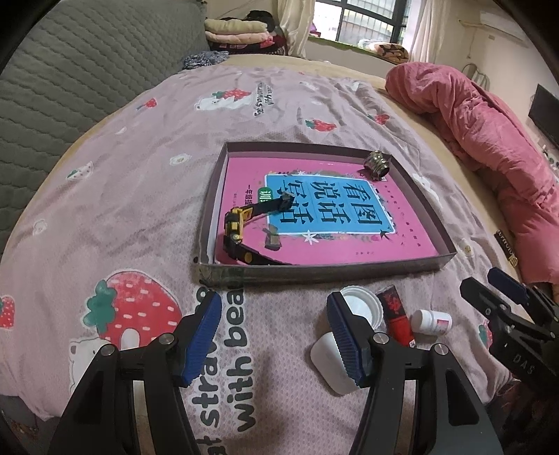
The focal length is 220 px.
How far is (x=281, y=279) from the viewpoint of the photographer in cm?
19.9

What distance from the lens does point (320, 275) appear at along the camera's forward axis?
7.87 inches

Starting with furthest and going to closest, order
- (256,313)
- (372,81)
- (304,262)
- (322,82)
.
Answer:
(372,81) → (322,82) → (304,262) → (256,313)

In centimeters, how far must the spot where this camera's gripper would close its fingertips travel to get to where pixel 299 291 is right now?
8.0

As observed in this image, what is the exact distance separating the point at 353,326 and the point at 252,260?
12.7 cm

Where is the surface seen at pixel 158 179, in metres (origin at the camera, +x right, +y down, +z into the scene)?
(-0.177, -0.092, 0.282)

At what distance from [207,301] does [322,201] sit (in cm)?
21.9

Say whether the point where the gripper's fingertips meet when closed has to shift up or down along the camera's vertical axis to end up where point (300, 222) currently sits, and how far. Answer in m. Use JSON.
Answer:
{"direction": "up", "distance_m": 0.057}

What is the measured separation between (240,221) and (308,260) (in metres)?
0.081

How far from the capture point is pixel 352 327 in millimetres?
85

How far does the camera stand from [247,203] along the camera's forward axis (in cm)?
26.9

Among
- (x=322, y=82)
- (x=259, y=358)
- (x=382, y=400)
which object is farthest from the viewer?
(x=322, y=82)

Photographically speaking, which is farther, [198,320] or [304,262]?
[304,262]

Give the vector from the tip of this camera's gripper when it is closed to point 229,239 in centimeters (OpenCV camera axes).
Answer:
(-4.1, -3.5, 6.1)

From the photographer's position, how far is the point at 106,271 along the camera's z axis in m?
0.189

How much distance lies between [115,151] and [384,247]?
0.498 meters

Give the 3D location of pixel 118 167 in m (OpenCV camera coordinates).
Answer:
(-0.278, -0.129, 0.291)

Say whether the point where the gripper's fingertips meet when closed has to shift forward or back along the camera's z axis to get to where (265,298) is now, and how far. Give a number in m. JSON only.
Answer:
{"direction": "forward", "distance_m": 0.070}

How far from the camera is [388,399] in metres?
0.046

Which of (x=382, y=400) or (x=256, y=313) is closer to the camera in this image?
(x=382, y=400)

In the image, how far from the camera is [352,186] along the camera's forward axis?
0.313 metres

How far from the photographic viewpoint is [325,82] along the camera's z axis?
0.651m

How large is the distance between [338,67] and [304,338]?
1.686m

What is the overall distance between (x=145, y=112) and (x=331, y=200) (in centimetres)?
52.0

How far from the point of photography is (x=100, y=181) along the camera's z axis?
0.879 ft

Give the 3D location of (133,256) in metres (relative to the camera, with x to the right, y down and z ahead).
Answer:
(-0.161, 0.018, 0.206)

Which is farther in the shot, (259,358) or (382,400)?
(259,358)
